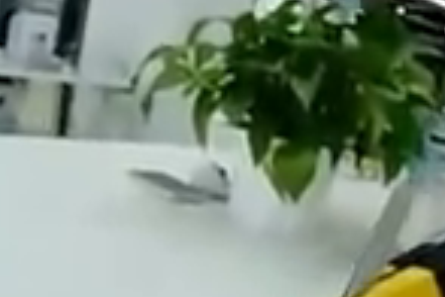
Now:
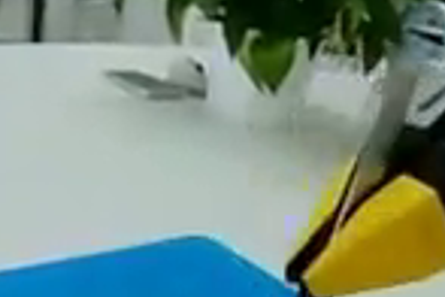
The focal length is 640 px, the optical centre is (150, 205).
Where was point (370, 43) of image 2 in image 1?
[391, 153]
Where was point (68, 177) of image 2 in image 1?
[90, 277]
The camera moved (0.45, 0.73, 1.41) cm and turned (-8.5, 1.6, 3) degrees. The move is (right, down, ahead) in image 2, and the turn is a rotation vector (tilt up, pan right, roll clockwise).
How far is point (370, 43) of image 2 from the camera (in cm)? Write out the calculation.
Same point in image 1: (391, 153)
Lens distortion: too large to triangulate
Depth by eye ~ 74.6 cm
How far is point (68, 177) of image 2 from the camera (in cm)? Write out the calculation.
Same point in image 1: (90, 277)
Lens distortion: small
Without the rotation = (90, 277) rotated by (8.5, -1.6, -3) degrees = (74, 185)
Disparity in y = 185 - 177 = 8 px, too small to triangulate
Depth by eye ~ 57.1 cm
